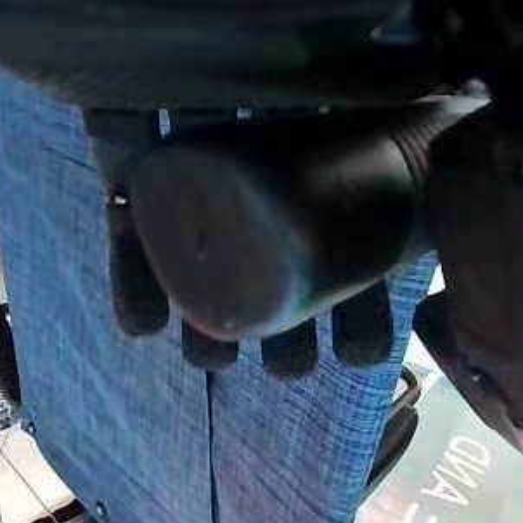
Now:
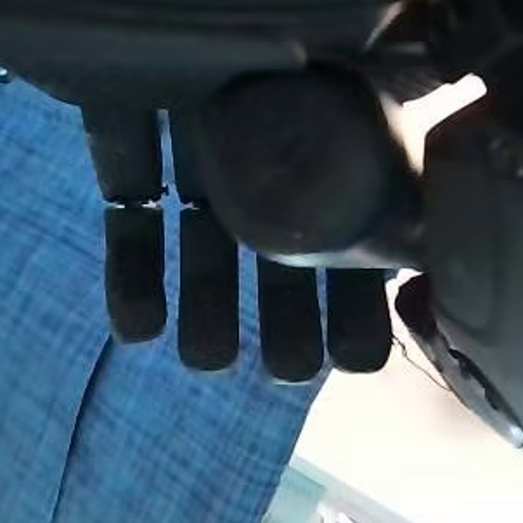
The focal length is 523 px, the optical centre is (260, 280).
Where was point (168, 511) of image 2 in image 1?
[294, 431]
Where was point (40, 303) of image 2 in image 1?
hidden
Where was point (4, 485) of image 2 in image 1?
[165, 409]
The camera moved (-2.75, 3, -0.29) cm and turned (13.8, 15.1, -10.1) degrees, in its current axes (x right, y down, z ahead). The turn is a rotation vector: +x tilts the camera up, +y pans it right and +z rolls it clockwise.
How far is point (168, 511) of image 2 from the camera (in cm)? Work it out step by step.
Same point in image 1: (294, 431)
Lens distortion: small
Corrected for the turn = (294, 431) rotated by (-13.8, -15.1, 10.1) degrees = (107, 578)
Parallax in y = 578 − 511 = 67 px
Pixels from centre = 578 − 280 = 298 px
Depth = (focal length × move down − pixels from centre × move ahead) / parallax = (523 × 3 − 298 × (-0.29)) / 67 = (1569 − (-86.42)) / 67 = 1655.42 / 67 = 24.7 cm
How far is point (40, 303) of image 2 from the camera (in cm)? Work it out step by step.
Same point in image 1: hidden, so can't triangulate
Depth by eye ≈ 30.3 cm
